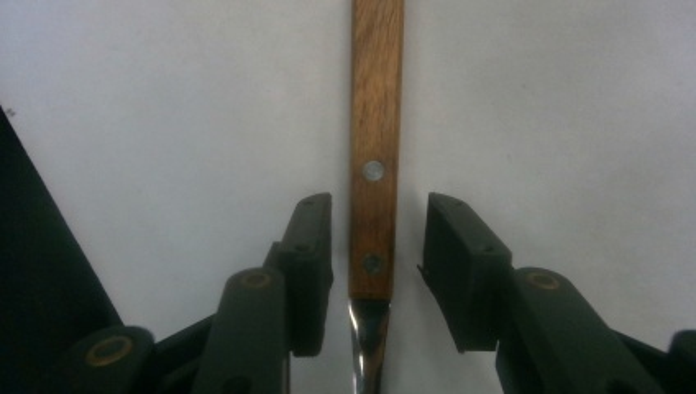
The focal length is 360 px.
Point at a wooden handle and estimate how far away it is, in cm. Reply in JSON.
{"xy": [373, 45], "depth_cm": 10.4}
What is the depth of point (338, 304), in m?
0.118
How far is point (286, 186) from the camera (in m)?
0.119
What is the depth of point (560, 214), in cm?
11.5
